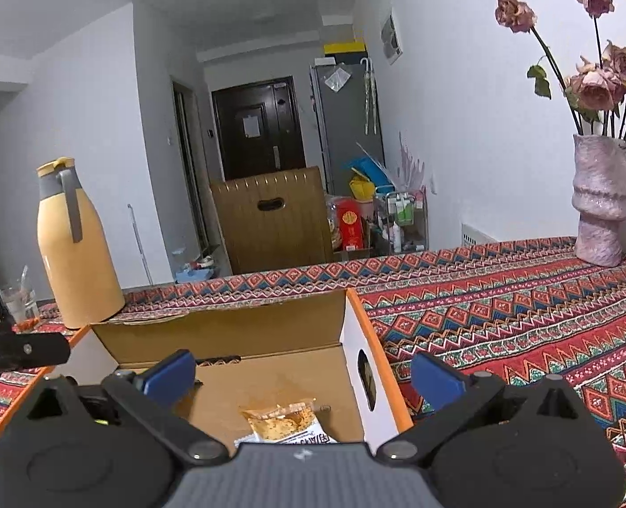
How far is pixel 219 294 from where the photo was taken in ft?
1.844

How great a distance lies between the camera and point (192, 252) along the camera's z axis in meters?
3.277

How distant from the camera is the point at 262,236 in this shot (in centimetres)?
112.8

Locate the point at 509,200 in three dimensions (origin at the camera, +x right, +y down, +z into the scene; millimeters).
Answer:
(694, -199, 1019)

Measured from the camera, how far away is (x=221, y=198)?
1.099 meters

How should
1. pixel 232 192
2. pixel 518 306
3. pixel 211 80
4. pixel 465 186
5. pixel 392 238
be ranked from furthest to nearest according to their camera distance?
pixel 211 80
pixel 392 238
pixel 465 186
pixel 232 192
pixel 518 306

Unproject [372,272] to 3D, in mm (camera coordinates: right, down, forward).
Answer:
(102, 32, 564)

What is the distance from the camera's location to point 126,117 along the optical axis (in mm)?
2303

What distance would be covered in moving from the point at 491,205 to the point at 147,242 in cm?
260.2

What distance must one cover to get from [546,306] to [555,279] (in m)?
0.103

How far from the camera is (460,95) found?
1209 millimetres

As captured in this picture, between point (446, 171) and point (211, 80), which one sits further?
point (211, 80)

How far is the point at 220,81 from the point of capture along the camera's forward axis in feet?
13.736

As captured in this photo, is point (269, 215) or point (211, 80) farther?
point (211, 80)

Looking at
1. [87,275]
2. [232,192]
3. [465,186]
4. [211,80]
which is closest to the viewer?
[87,275]

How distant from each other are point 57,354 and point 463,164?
60.09 inches

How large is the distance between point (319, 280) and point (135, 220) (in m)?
2.557

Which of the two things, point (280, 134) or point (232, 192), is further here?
point (280, 134)

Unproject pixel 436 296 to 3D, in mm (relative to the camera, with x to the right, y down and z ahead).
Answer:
(179, 59, 454)

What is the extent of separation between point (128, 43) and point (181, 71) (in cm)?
123.4

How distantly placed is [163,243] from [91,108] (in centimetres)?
144.3

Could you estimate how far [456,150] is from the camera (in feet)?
4.545

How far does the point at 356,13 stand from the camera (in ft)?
8.832
